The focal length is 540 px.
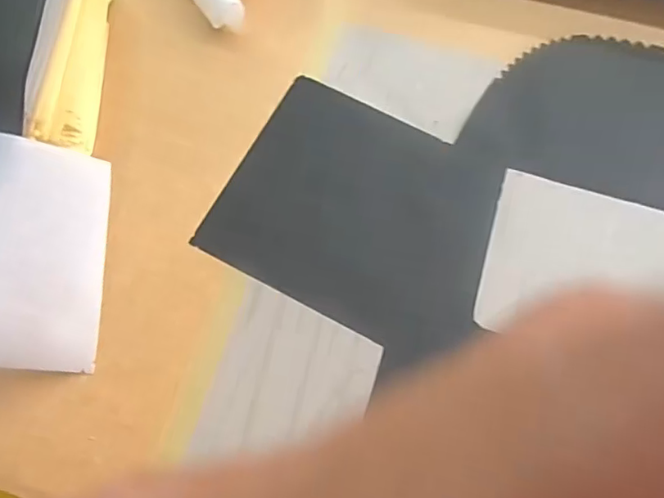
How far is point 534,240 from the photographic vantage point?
366mm

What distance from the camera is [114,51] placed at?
383 mm

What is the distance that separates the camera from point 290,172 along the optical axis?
0.369m

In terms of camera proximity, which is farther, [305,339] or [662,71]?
[662,71]

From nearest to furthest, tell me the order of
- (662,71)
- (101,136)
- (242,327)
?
(242,327), (101,136), (662,71)

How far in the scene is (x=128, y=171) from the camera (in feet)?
1.151

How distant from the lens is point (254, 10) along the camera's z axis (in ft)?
1.294

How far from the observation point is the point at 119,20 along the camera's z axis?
39.0cm

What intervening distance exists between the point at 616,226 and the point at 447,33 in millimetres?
178

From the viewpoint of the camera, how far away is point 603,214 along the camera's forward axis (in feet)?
1.213

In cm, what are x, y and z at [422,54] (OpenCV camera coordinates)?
(6.4, -14.2, 40.2)

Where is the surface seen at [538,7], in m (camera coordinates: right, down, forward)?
(0.151, -0.179, 0.415)

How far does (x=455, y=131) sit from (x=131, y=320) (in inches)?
9.77

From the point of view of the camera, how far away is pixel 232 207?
0.356m

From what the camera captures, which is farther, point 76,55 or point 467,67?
point 467,67

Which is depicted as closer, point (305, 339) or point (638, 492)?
point (305, 339)

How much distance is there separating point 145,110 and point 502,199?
0.828ft

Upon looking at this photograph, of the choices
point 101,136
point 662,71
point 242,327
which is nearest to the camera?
point 242,327

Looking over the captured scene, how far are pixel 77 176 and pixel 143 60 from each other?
0.109m

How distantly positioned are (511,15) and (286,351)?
0.296 m

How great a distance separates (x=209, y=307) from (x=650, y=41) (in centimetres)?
36.6

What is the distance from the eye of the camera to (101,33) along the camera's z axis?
373mm

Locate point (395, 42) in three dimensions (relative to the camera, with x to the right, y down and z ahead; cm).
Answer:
(4.6, -15.3, 40.3)
